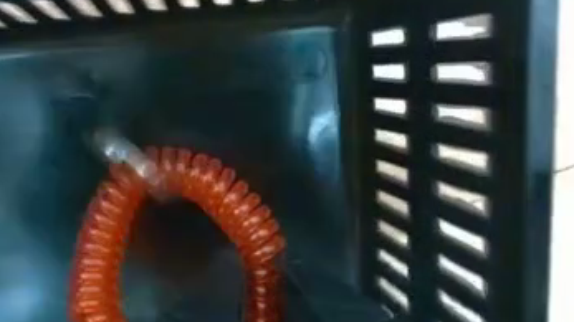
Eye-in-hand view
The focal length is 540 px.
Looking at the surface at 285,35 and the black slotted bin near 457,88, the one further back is the surface at 285,35.
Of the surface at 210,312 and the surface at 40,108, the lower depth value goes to the surface at 210,312.
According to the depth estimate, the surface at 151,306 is 5.1 inches from the camera.
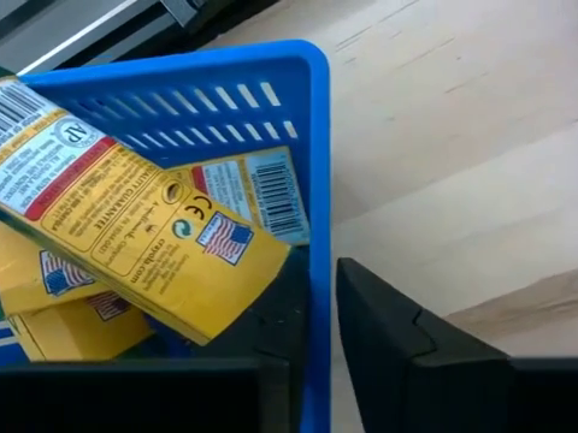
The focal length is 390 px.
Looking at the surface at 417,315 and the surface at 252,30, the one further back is the surface at 252,30.
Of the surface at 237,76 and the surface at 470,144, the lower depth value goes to the surface at 237,76.
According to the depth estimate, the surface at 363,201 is 6.1 inches from the camera.
